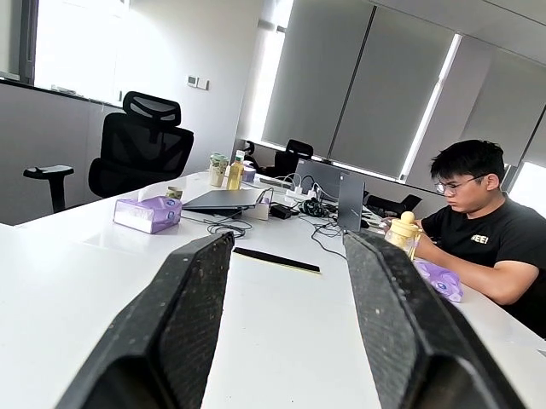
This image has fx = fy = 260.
**How far would I have to move to get from point (396, 266) to point (260, 198) in a straight line, in mm? Return JSON.**
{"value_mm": 872}

**What's the camera depth reading for point (396, 266), in mm? Return JSON.**
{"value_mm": 66}

**Which is farther out, point (172, 239) or point (404, 264)? Return JSON.**
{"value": "point (172, 239)"}

**Estimate depth: point (207, 250). Answer in mm. Return JSON.**
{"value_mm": 77}

**Need to know how much deeper point (260, 198) is than point (265, 305). Answer in mm. Return JSON.**
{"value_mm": 480}

**Would you say point (410, 246) sits under 400 mm away from the camera? Return JSON.**
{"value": false}

